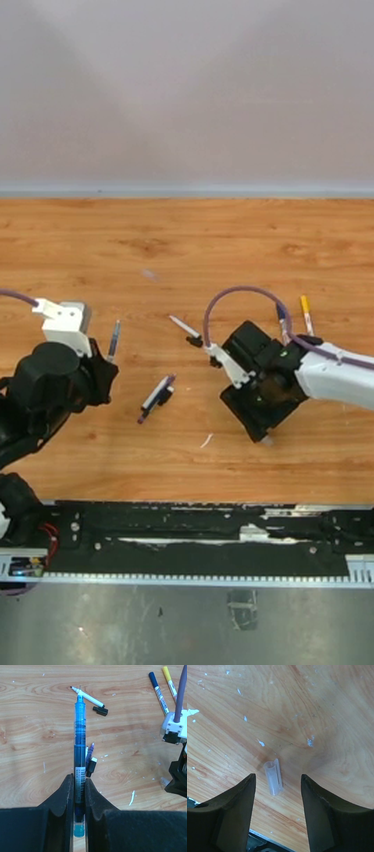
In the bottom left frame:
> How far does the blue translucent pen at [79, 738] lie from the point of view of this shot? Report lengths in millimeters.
127 millimeters
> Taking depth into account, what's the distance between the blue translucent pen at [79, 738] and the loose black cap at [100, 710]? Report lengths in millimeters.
246 millimeters
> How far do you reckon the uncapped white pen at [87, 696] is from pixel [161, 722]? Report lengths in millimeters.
201 millimeters
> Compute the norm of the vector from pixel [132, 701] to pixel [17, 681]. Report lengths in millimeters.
266 millimeters
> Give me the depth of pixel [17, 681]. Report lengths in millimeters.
315 millimeters
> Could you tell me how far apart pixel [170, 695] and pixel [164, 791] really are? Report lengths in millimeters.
260 millimeters
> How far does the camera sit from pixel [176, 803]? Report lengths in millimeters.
387 millimeters
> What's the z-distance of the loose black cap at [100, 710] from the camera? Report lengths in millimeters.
355 millimeters
